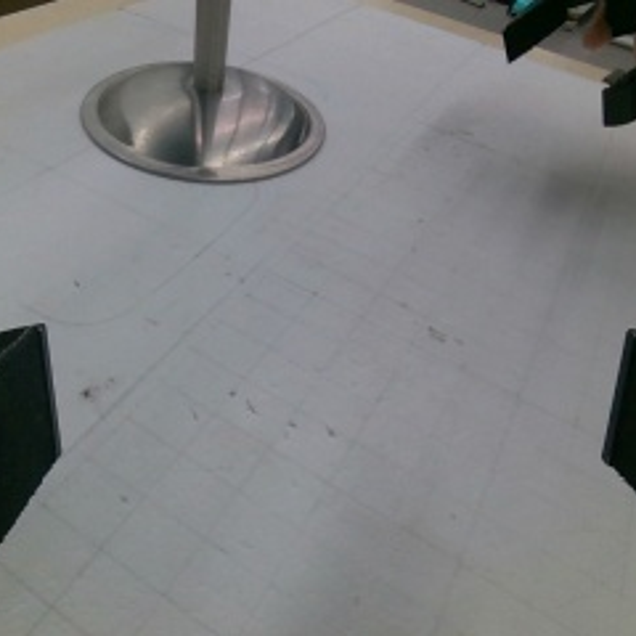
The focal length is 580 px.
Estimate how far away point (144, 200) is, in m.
0.29
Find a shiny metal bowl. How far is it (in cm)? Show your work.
Pixel: (237, 133)
Opposite edges: (82, 115), (325, 132)
Size in pixels = sqrt((325 - 82)^2 + (132 - 115)^2) = 244 px
True size ≈ 14.5 cm
Depth = focal length * true size / size in pixels = 580 * 14.5 / 244 = 34.5 cm
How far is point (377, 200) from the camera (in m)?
0.32
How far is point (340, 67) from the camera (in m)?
0.44
